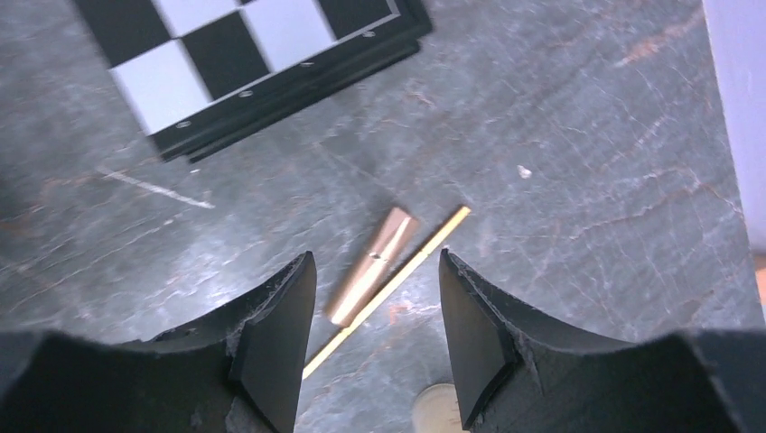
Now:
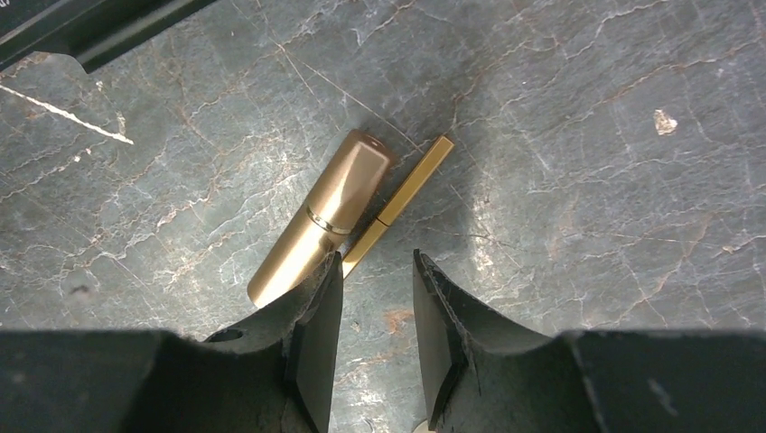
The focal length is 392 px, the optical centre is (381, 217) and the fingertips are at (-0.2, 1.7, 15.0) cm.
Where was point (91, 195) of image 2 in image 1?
[175, 247]
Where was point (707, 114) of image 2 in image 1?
[542, 166]
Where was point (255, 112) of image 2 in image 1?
[299, 182]
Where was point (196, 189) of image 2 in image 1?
[255, 235]
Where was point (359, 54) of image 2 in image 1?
[362, 146]
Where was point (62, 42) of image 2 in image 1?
[182, 150]
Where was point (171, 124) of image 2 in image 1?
[242, 193]
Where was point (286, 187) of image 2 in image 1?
[318, 227]
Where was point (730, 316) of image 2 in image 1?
[585, 278]
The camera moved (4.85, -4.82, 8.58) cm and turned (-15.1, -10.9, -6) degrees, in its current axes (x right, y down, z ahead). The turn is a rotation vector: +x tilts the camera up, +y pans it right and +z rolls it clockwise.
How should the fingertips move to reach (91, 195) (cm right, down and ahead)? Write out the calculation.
Match in image 1: (175, 247)
Lens distortion: small
Corrected for the turn = (175, 247) rotated by (15.1, 10.9, 6) degrees = (263, 127)
Shift in x = 263 − 91 = 172 px
Pixels from centre = 263 − 381 = -118 px
Depth = (focal length × move right − pixels from centre × move ahead) ÷ shift = (392 × 4.85 − (-118) × 8.58) ÷ 172 = (1901.2 − (-1012.44)) ÷ 172 = 2913.64 ÷ 172 = 16.9 cm
Right of the camera = (x − centre x) × depth ÷ focal length = (91 − 381) × 16.9 ÷ 392 = -12.5 cm
Down from the camera = (y − centre y) × depth ÷ focal length = (195 − 217) × 16.9 ÷ 392 = -0.9 cm
From the fingertips = (right, down, depth) − fingertips = (-12.5, -0.9, 16.9) − (-0.2, 1.7, 15.0) = (-12.3, -2.6, 1.9) cm
Would the fingertips close on that exact spot? no
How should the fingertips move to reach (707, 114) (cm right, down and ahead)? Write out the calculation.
Match in image 1: (542, 166)
Lens distortion: small
Corrected for the turn = (542, 166) rotated by (15.1, 10.9, 6) degrees = (666, 67)
Shift in y = 67 − 114 = -47 px
Pixels from centre = 67 − 217 = -150 px
Depth = (focal length × move down − pixels from centre × move ahead) ÷ shift = (392 × (-4.82) − (-150) × 8.58) ÷ (-47) = (-1889.44 − (-1287)) ÷ (-47) = -602.44 ÷ (-47) = 12.8 cm
Right of the camera ≈ 10.8 cm
Down from the camera ≈ -3.4 cm
From the fingertips = (right, down, depth) − fingertips = (10.8, -3.4, 12.8) − (-0.2, 1.7, 15.0) = (11.0, -5.1, -2.2) cm
Would the fingertips close on that exact spot? no
